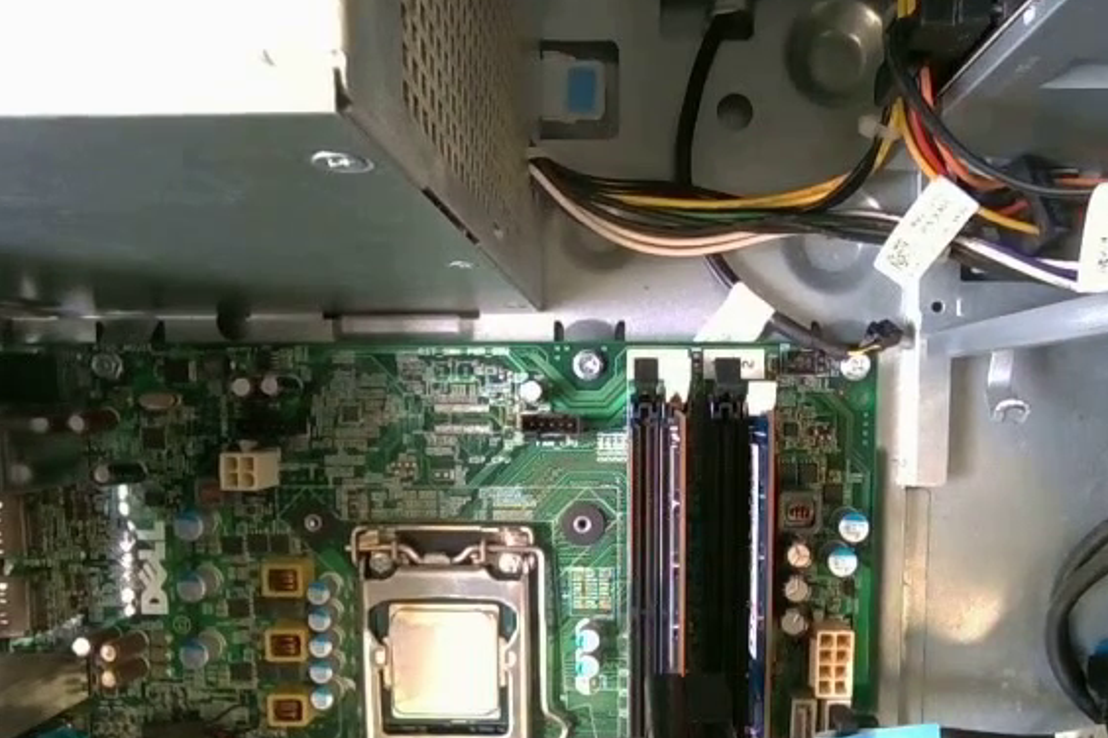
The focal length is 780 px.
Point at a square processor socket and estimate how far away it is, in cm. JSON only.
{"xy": [441, 664], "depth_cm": 21.3}
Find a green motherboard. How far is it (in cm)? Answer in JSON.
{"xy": [486, 440], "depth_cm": 21.3}
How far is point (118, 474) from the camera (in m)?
0.208
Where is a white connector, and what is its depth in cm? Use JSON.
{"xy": [830, 664], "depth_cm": 20.6}
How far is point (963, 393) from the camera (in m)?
0.227
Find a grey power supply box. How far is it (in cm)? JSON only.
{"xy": [191, 163], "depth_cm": 8.2}
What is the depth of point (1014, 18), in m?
0.136
